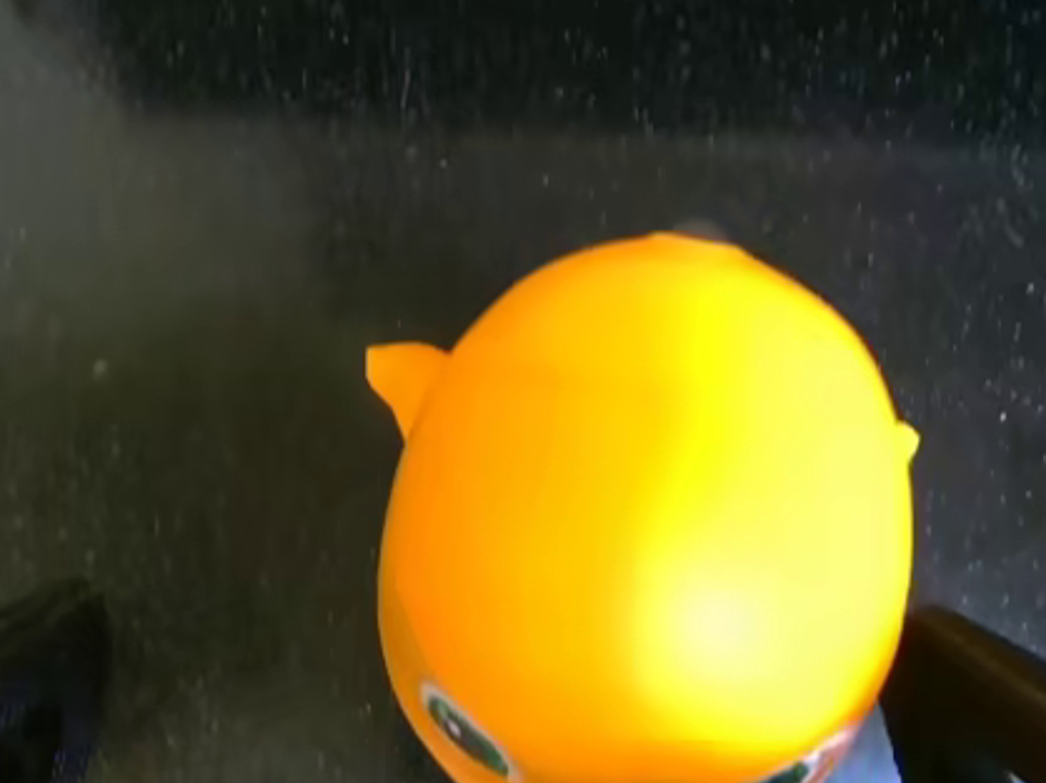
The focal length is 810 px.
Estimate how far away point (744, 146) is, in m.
0.22
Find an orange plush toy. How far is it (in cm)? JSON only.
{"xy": [649, 556], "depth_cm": 7.2}
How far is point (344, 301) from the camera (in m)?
0.23
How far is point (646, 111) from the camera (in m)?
0.23
